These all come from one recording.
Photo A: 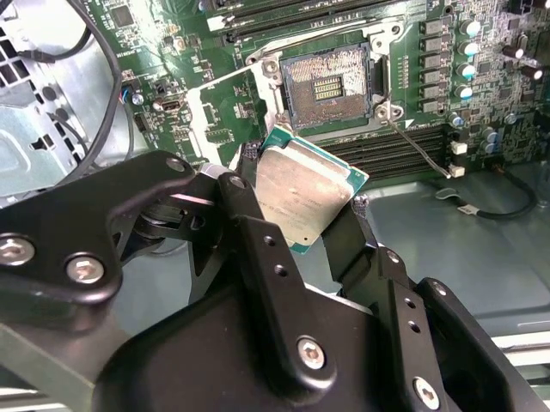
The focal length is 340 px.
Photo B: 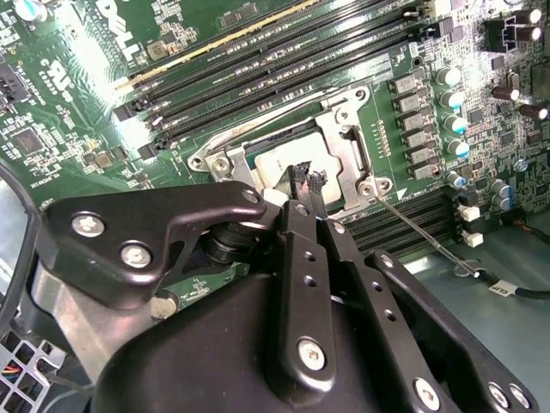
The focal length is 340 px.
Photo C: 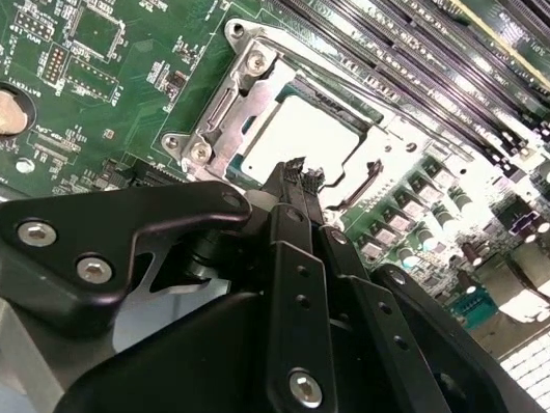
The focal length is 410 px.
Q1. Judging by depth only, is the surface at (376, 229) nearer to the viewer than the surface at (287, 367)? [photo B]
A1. No.

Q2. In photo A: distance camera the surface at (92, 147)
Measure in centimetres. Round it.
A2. 20 centimetres.

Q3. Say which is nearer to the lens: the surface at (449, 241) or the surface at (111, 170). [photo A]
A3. Pretty sure it's the surface at (111, 170).

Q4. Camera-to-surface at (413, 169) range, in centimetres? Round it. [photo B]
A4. I'd estimate 19 centimetres.

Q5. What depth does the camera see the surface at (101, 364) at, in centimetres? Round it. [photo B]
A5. 6 centimetres or so.

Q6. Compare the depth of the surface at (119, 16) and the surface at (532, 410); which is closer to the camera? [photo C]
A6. Should be the surface at (532, 410).

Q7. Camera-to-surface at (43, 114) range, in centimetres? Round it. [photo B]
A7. Somewhere near 17 centimetres.

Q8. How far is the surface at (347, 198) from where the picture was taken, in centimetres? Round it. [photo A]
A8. 14 centimetres or so.

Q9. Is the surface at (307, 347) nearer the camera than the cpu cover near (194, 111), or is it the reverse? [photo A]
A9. The surface at (307, 347).

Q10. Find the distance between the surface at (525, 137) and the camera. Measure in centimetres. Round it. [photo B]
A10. It's about 20 centimetres away.

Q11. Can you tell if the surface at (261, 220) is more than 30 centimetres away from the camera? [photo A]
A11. No.

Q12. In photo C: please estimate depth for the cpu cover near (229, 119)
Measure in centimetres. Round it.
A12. 17 centimetres or so.

